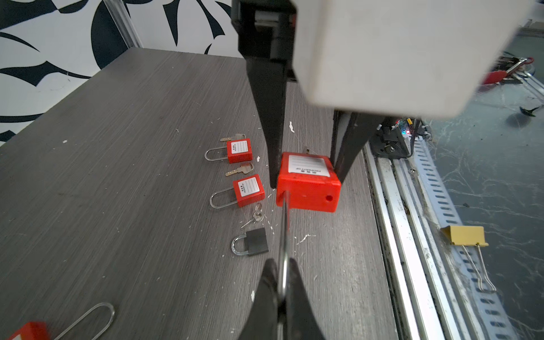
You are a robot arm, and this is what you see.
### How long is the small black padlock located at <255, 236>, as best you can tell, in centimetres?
Roughly 5 centimetres.

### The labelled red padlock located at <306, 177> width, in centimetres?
Approximately 4 centimetres.

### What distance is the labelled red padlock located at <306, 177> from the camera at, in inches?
5 inches or so.

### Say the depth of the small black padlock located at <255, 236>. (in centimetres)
Maybe 27 centimetres.

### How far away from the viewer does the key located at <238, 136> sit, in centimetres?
Somewhere near 41 centimetres.

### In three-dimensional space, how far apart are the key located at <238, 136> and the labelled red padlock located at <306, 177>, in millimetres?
About 312 millimetres apart.

